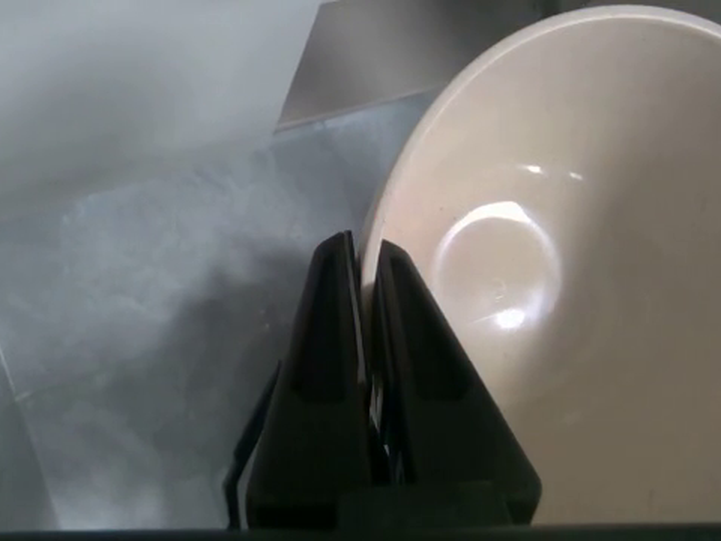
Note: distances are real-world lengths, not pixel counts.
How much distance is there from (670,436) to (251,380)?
647 mm

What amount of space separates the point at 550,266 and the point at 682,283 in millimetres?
40

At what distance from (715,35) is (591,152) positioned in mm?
42

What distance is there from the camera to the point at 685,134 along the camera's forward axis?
145 millimetres

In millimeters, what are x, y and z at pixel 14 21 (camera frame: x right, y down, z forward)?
(-168, -121, 224)

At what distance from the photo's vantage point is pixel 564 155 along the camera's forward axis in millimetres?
156

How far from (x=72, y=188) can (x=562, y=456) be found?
571 mm

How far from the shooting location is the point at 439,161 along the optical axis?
130 mm

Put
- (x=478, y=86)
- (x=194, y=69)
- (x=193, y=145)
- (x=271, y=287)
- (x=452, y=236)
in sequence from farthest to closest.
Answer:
(x=271, y=287), (x=193, y=145), (x=194, y=69), (x=452, y=236), (x=478, y=86)

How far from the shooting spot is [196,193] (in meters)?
0.708

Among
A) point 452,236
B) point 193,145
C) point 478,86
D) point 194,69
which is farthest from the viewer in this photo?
point 193,145

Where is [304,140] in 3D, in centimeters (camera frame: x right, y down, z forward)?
(-9.1, -20.6, 77.4)

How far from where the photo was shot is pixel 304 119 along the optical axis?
628 mm

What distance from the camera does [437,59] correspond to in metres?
0.689

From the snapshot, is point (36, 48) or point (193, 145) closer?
point (36, 48)

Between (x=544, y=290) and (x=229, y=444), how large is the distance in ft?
2.170

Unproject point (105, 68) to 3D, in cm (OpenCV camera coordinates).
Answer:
(-16.2, -12.9, 29.9)

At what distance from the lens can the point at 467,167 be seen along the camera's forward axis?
14.4cm

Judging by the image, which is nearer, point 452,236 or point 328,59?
point 452,236

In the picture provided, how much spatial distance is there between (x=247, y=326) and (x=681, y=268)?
638 millimetres

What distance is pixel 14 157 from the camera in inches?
14.71

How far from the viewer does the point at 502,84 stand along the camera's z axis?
0.121 meters

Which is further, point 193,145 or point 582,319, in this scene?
point 193,145
